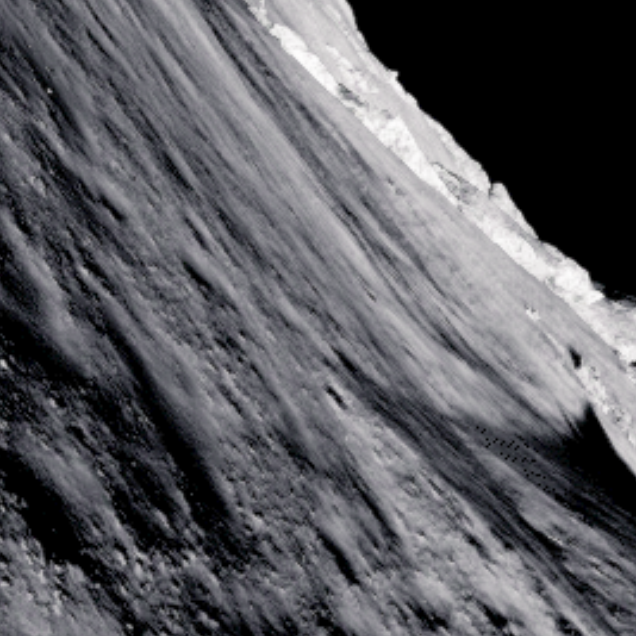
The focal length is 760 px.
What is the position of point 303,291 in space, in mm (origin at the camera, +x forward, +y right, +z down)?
(12819, -160, -503)

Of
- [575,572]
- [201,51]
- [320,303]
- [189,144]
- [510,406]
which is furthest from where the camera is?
[510,406]

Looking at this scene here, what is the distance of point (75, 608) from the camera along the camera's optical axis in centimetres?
408

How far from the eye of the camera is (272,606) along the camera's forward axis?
610 centimetres

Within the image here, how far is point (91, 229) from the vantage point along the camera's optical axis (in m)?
7.00

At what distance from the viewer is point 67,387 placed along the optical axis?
16.8ft

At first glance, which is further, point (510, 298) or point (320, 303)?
point (510, 298)

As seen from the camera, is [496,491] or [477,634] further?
[496,491]

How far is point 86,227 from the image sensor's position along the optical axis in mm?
6933

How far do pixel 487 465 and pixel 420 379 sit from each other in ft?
7.23

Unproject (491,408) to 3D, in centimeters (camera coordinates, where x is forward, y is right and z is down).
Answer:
(2040, 464, 229)

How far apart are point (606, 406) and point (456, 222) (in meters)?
11.6

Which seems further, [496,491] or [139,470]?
[496,491]

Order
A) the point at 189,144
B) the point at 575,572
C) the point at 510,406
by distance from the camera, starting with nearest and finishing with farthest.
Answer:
the point at 189,144, the point at 575,572, the point at 510,406

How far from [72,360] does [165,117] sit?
284 inches

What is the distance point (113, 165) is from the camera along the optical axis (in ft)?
27.9

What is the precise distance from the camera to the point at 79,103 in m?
8.68

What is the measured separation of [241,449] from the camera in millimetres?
7262

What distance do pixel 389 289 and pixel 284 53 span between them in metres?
18.9

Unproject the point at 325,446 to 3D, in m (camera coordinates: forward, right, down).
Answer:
(9.41, 0.16, 1.39)

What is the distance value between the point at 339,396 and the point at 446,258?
889 inches

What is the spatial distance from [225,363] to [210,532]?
247cm

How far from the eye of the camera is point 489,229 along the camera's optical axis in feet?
143
